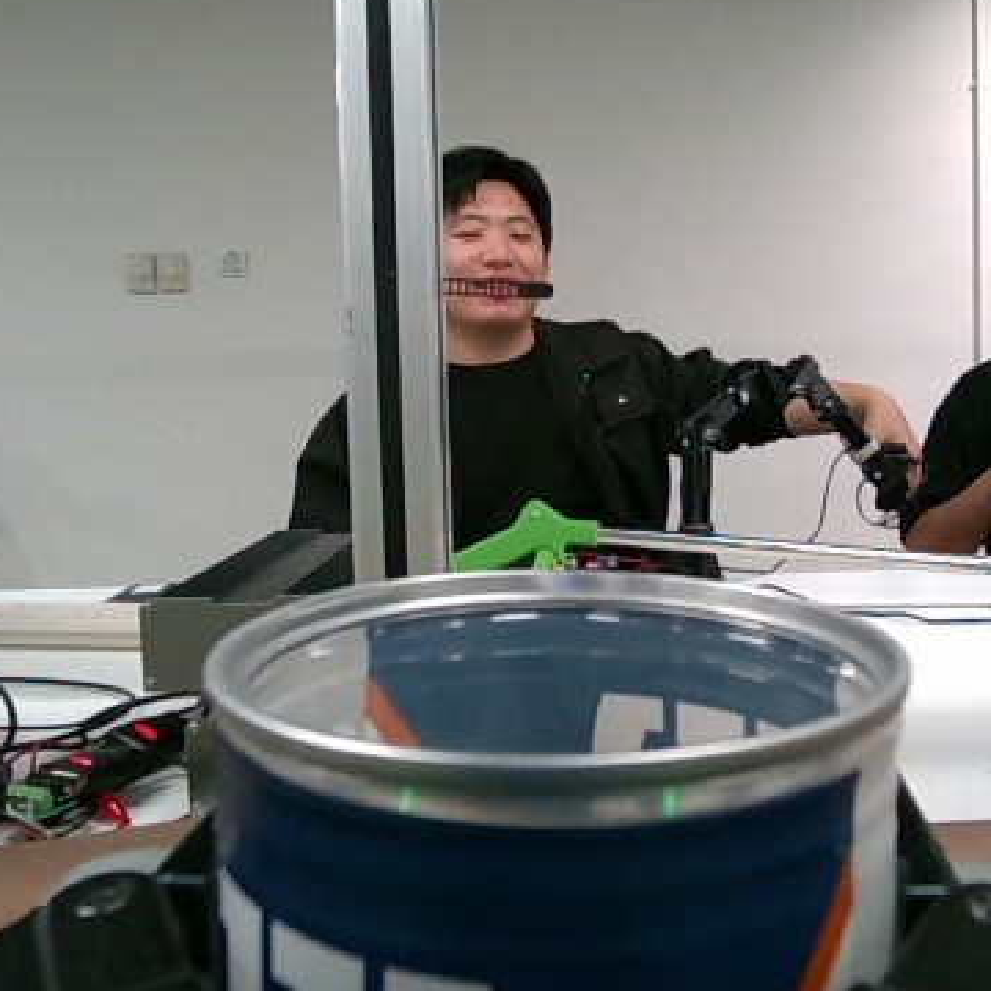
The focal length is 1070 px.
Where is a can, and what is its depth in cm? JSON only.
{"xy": [551, 827], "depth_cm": 9.2}
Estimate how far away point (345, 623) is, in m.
0.148
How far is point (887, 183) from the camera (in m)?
3.382
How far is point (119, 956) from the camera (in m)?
0.103
